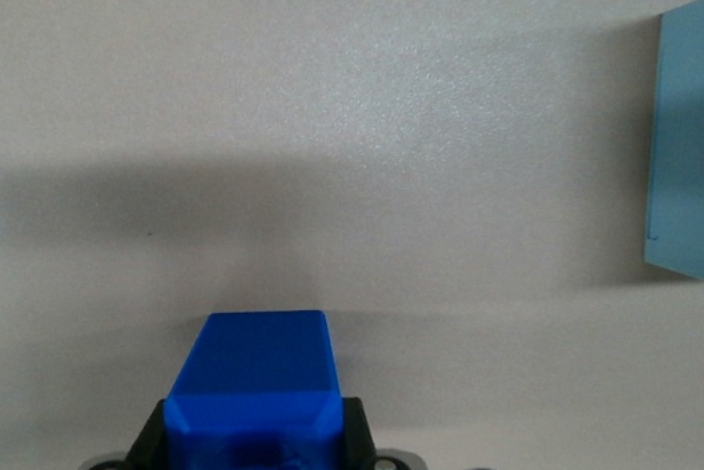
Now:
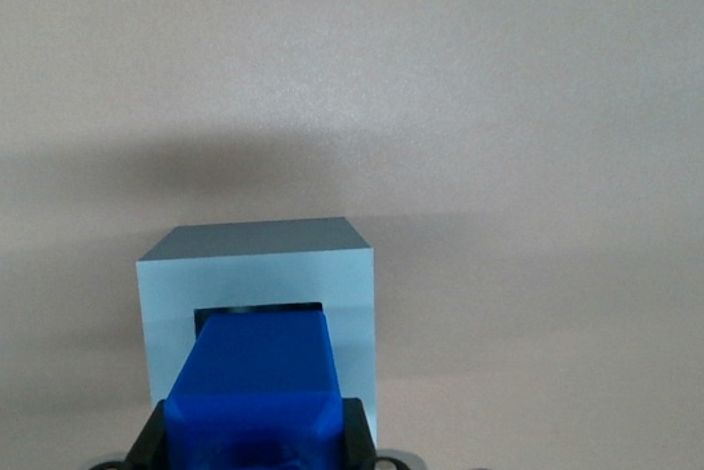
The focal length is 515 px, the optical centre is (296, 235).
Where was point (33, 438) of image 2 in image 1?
[408, 346]
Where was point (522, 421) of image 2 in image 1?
out of view
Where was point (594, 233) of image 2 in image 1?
out of view
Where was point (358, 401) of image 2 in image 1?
on the gripper
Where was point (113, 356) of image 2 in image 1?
[542, 222]
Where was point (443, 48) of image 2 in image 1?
out of view
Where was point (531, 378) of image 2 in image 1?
out of view
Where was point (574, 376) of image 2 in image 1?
out of view
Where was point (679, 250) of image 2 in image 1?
out of view
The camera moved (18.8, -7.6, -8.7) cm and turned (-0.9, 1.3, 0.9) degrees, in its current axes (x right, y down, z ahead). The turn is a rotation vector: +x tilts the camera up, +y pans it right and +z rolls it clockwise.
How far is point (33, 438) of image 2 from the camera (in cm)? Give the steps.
Same point in image 1: (408, 346)
Lens distortion: small
With the camera's turn undone = (408, 346) rotated by (0.9, -1.3, -0.9) degrees = (397, 335)
Disparity in x = 397 - 33 = 364 px
Pixels from centre = 397 - 296 = 101 px
Depth = (focal length · move right - pixels from centre · move ahead) / disparity = (515 · 18.8 - 101 · (-8.7)) / 364 = (9682 - (-878.7)) / 364 = 10560.7 / 364 = 29.0 cm
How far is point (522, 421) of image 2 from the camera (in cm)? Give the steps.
Same point in image 1: out of view, so can't triangulate
Estimated depth ≈ 29.6 cm
